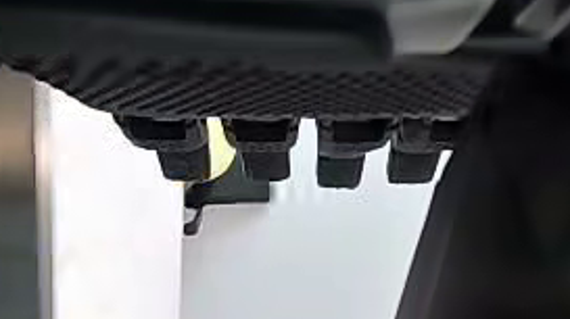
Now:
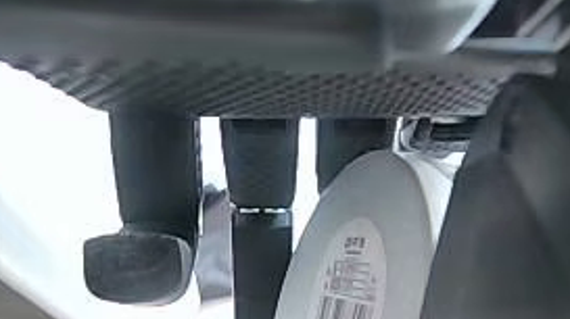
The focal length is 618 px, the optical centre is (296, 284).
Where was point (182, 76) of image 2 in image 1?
on the gripper
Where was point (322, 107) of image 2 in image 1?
on the gripper
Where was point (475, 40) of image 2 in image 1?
on the gripper
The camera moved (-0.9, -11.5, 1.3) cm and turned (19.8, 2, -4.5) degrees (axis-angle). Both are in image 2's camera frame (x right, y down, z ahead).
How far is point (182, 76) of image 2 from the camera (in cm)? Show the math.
In image 1: it moves with the camera, so can't triangulate
Depth by eye: about 7.7 cm
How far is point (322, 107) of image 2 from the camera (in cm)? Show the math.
In image 1: it moves with the camera, so can't triangulate
Depth by eye: about 8.9 cm
